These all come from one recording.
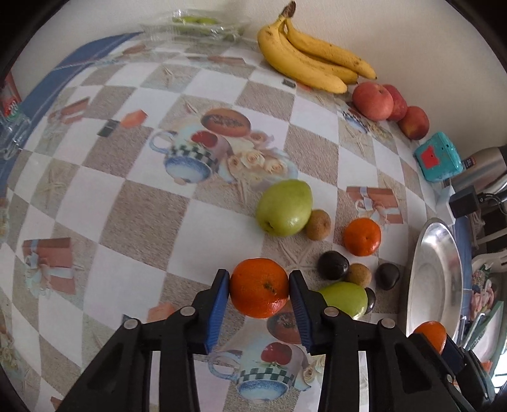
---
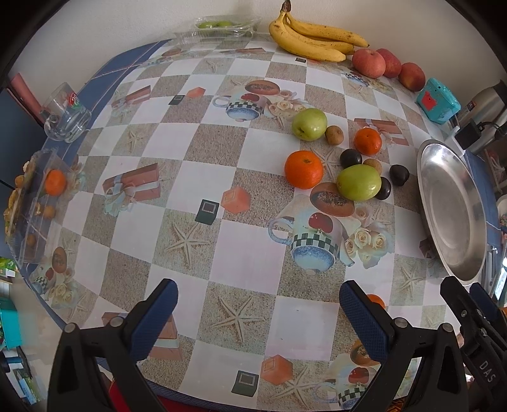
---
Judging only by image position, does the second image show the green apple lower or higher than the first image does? higher
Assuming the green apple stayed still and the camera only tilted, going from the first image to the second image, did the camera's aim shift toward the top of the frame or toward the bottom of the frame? toward the bottom of the frame
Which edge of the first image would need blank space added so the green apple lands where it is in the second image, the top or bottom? bottom
